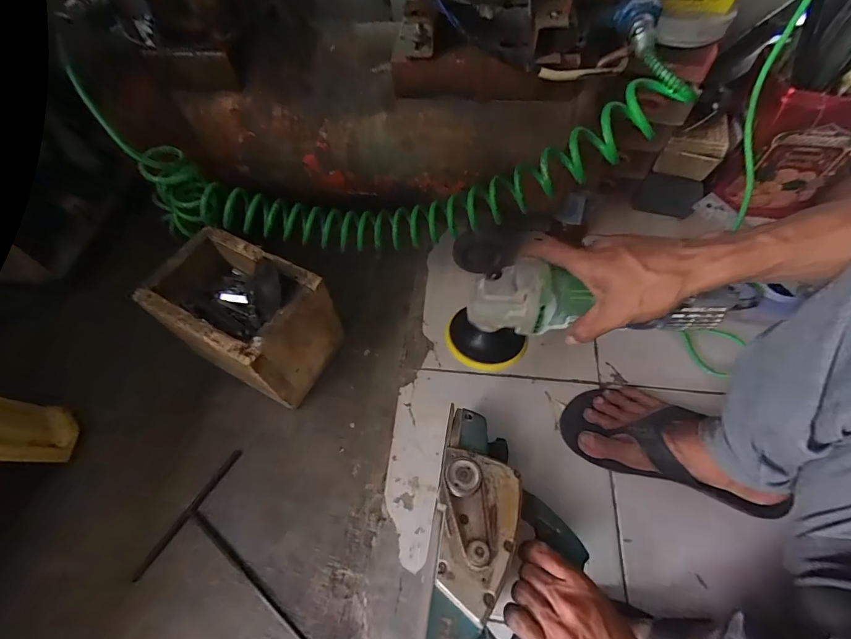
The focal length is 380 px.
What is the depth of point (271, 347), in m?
0.463
